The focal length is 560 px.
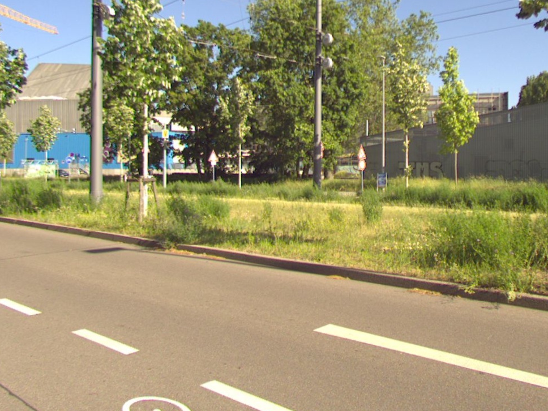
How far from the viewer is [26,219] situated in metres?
15.1

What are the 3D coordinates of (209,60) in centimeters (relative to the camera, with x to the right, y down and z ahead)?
(-651, -1442, 5751)

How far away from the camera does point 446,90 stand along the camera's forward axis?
34264 mm

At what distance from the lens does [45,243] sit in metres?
11.5

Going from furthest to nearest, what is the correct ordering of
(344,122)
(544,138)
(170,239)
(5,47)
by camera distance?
(344,122), (544,138), (5,47), (170,239)

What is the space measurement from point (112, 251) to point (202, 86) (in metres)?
47.3

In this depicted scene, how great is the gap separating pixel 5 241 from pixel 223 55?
48.0m

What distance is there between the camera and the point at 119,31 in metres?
13.2

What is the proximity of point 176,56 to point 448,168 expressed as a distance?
107ft

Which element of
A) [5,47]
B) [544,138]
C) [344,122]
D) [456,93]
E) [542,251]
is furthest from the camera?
[344,122]

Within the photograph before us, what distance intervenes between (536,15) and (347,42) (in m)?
42.4

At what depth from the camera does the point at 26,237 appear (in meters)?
12.7

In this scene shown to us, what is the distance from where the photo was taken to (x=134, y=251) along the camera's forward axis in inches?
403

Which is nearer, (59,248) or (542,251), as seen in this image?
(542,251)

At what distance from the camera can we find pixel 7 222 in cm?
1536

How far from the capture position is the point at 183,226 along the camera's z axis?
10.0 meters

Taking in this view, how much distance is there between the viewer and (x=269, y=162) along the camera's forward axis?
56227 mm

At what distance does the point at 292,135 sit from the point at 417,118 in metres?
25.6

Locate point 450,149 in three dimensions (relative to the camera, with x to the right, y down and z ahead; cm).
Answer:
(1149, -349, 3550)

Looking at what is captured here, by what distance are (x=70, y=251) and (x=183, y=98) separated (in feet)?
142

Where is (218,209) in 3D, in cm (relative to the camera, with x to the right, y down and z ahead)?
(-132, 6, 1404)

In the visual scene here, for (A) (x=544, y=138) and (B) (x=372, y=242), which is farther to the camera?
(A) (x=544, y=138)
